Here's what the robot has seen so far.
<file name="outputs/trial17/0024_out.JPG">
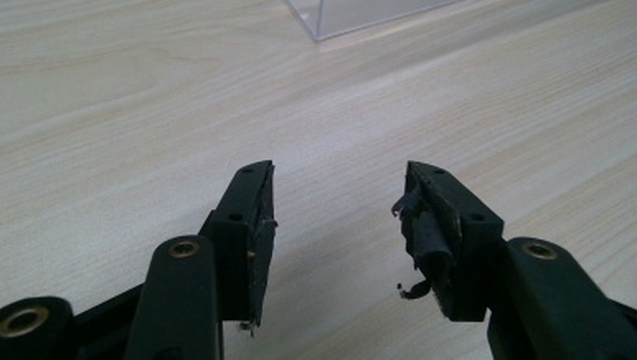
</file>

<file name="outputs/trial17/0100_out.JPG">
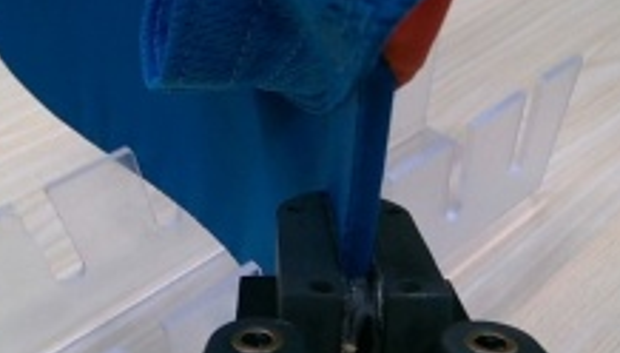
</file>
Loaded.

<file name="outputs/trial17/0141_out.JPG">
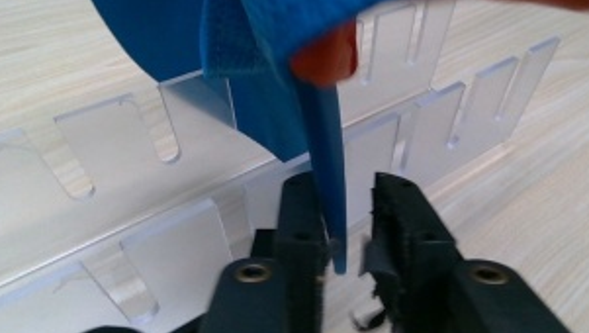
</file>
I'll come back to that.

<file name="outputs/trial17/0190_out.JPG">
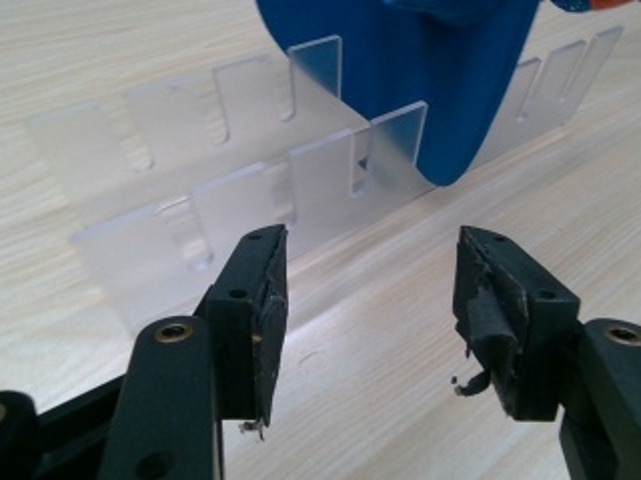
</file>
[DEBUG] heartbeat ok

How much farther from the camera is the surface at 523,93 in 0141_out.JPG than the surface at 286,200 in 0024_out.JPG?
8.0 cm.
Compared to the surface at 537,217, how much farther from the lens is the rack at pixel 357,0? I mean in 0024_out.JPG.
2.3 cm.
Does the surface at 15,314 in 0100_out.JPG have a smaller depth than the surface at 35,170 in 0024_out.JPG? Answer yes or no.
No.
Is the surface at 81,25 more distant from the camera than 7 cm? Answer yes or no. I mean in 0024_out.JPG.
Yes.
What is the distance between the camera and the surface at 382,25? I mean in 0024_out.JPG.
19.5 cm.
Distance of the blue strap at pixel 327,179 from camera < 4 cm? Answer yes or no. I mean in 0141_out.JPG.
No.
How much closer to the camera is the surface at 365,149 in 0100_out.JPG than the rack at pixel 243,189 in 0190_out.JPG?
7.0 cm.
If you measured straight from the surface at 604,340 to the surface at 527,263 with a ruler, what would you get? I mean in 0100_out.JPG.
4.1 cm.
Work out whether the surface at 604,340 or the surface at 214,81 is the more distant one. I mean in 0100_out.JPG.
The surface at 604,340.
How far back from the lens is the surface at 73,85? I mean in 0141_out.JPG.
28.5 cm.
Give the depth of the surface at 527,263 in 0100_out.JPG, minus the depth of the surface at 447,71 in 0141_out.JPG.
-6.5 cm.
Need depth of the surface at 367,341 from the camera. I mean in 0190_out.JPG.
18.8 cm.
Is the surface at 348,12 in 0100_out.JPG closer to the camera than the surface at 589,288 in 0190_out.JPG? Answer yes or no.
Yes.
